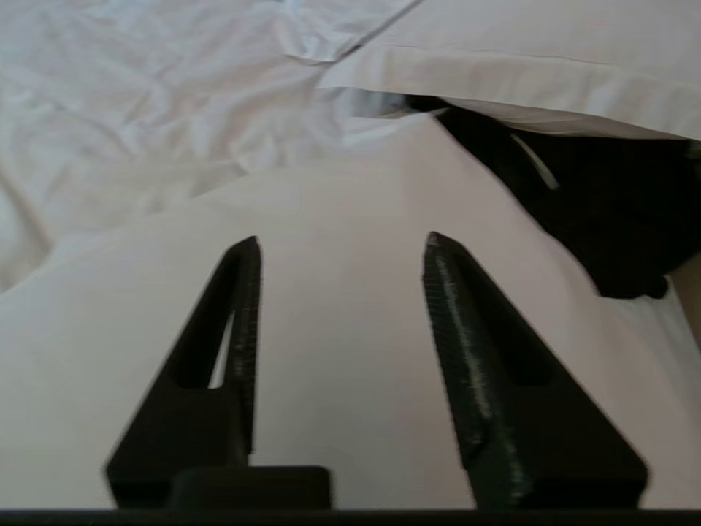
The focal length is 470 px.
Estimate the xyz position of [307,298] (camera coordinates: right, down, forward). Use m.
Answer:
(-0.017, 0.014, 0.182)

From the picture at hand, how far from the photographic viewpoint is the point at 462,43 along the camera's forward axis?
1.636ft

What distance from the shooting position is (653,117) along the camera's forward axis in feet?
1.667

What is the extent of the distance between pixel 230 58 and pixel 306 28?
0.426ft

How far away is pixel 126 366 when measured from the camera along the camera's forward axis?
155 mm

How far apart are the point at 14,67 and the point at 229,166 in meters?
0.224

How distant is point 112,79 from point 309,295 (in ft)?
1.349

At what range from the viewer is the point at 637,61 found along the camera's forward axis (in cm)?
49.3

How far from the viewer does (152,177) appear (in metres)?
0.407

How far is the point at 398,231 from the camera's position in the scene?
8.29 inches

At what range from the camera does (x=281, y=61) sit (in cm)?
59.5

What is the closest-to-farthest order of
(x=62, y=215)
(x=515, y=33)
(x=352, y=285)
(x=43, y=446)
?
(x=43, y=446) < (x=352, y=285) < (x=62, y=215) < (x=515, y=33)

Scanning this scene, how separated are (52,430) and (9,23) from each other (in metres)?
0.500

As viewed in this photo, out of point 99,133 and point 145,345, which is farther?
point 99,133

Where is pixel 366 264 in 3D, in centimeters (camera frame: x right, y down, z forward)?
(0.6, 0.0, 19.4)

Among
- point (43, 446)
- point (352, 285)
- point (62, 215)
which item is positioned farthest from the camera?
point (62, 215)

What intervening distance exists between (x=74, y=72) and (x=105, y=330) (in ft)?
1.305

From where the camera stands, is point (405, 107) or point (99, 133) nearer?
point (99, 133)

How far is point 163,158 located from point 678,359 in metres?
0.613

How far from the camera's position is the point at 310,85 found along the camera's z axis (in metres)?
0.589

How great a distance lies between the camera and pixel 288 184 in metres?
0.230

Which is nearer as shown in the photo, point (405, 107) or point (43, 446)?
point (43, 446)

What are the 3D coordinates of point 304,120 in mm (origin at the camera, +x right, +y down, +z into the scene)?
(-55, -166, 545)
